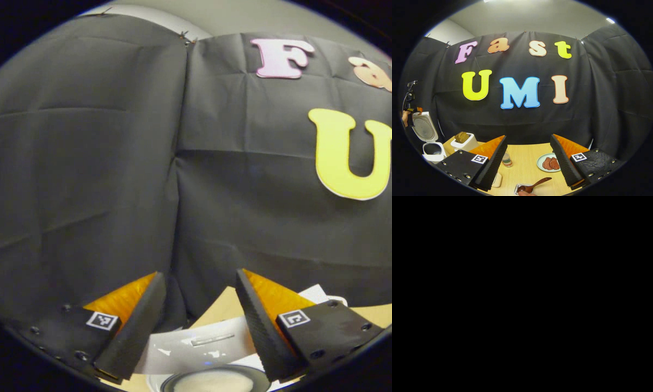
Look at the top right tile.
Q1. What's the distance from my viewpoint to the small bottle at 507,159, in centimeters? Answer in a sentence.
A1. The camera sees the small bottle at 507,159 at a depth of 37.0 cm.

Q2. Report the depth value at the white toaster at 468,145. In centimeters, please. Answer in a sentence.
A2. The white toaster at 468,145 is at a depth of 44.4 cm.

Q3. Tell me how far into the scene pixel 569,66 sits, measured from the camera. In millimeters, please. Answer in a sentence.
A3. Pixel 569,66 sits 827 mm from the camera.

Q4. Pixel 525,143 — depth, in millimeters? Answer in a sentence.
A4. The camera is separated from pixel 525,143 by 796 mm.

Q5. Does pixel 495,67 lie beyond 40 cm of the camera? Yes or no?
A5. yes

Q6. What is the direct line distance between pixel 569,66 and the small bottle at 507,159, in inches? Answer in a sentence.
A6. The real-world distance between pixel 569,66 and the small bottle at 507,159 is approximately 43.7 in.

